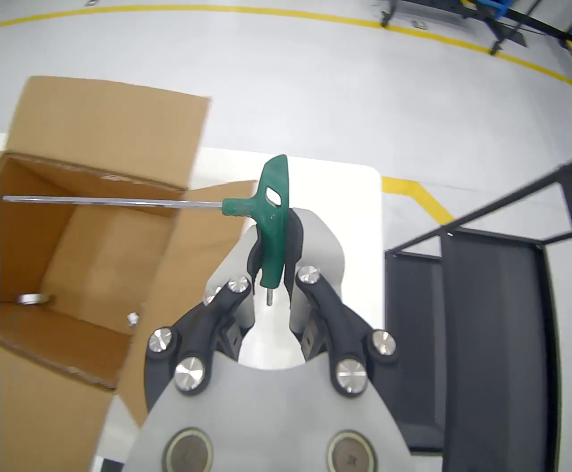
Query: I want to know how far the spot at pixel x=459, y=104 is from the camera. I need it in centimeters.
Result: 138.9 cm.
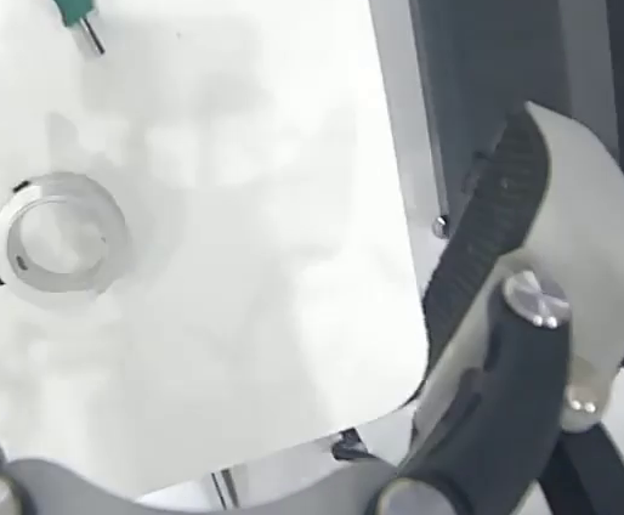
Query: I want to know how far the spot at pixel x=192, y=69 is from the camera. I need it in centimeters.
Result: 20.5 cm.
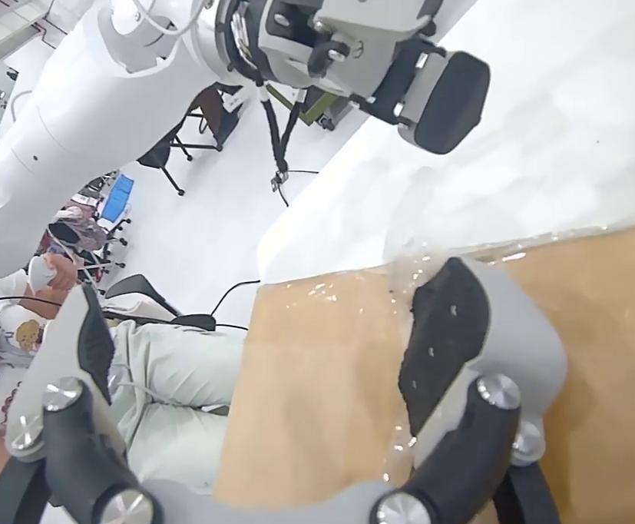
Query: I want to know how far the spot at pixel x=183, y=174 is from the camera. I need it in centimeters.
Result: 305.6 cm.
